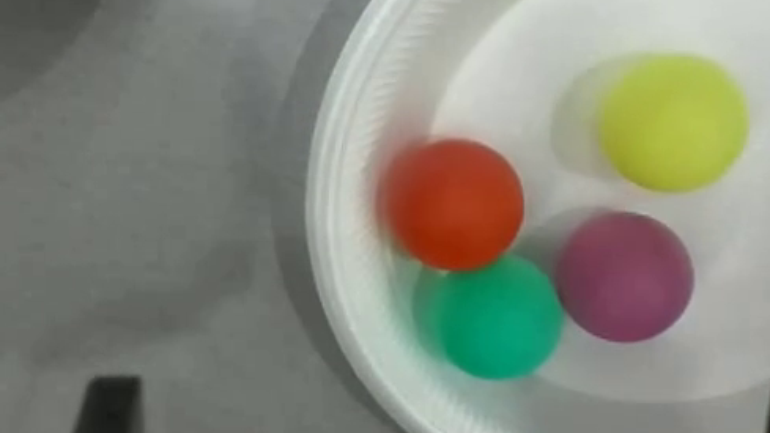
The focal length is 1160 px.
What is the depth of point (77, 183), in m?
0.38
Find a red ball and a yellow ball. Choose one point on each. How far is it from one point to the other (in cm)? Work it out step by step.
Red ball: pixel (447, 183), depth ≈ 32.7 cm
Yellow ball: pixel (671, 112), depth ≈ 32.4 cm
Difference in the image plane ≈ 6.5 cm
Depth difference = 32.7 − 32.4 = 0.3 cm
Total distance = √(difference in the image plane² + depth difference²) = √(6.5² + 0.3²) = 6.5 cm
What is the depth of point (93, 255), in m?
0.39
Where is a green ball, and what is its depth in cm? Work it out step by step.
Location: (490, 314)
Edges: (422, 336), (560, 305)
Apparent span = √((560 − 422)² + (336 − 305)²) = 141 px
Actual span ≈ 4.4 cm
Depth = focal length × actual span / apparent span = 1160 × 4.4 / 141 = 36.2 cm
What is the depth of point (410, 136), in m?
0.35
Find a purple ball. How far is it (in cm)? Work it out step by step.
Location: (622, 262)
Edges: (556, 277), (693, 277)
Apparent span = 693 − 556 = 137 px
Actual span ≈ 3.9 cm
Depth = focal length × actual span / apparent span = 1160 × 3.9 / 137 = 33.0 cm
